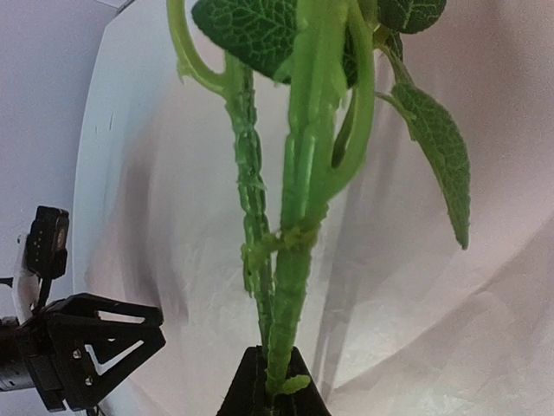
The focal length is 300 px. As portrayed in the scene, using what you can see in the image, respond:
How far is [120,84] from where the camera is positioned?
321 mm

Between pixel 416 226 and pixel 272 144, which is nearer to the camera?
pixel 416 226

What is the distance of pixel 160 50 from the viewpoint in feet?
0.846

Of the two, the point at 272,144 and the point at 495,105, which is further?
the point at 272,144

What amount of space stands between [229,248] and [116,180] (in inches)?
7.84

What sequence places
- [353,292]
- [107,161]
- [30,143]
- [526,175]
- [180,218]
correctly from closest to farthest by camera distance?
[526,175] < [353,292] < [180,218] < [107,161] < [30,143]

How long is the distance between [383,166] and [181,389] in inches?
9.64

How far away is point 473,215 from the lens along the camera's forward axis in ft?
0.331

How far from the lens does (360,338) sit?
0.427ft

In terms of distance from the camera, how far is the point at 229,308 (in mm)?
185

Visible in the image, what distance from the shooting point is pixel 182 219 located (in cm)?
21.8

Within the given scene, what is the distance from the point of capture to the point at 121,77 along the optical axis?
1.054 feet

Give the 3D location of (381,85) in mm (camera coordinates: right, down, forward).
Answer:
(52, -57, 125)

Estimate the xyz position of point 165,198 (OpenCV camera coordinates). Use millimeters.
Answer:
(-86, -8, 234)

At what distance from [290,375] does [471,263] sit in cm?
8.4

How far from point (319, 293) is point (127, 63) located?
1.129 feet

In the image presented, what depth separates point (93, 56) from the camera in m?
0.437
